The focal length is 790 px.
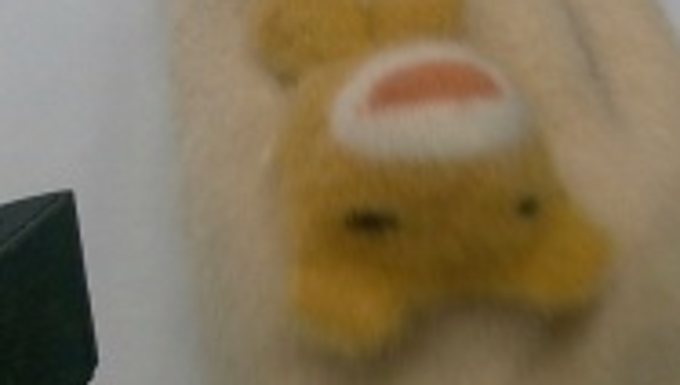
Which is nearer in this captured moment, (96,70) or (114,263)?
(114,263)

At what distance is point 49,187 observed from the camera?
0.547 feet

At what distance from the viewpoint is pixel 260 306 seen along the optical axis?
0.398 ft

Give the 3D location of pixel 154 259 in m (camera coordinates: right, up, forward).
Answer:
(-0.036, -0.014, 0.159)

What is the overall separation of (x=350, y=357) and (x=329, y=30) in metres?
0.06

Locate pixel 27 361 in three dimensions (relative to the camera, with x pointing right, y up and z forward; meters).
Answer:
(-0.031, -0.017, 0.080)

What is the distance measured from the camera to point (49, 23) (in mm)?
186

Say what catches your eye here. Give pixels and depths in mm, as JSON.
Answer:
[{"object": "glove", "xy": [478, 361], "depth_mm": 115}]

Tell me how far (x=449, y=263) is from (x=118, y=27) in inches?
4.29

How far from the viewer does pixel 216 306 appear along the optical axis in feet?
0.41

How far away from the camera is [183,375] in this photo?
5.82 inches

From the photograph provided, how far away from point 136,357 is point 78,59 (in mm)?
71

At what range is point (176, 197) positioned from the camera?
0.17 meters

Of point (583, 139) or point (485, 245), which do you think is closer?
point (485, 245)

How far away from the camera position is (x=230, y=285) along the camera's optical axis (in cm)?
12.5

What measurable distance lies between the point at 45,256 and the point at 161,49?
0.346 ft

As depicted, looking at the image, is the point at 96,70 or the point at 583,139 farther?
the point at 96,70

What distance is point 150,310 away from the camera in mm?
154
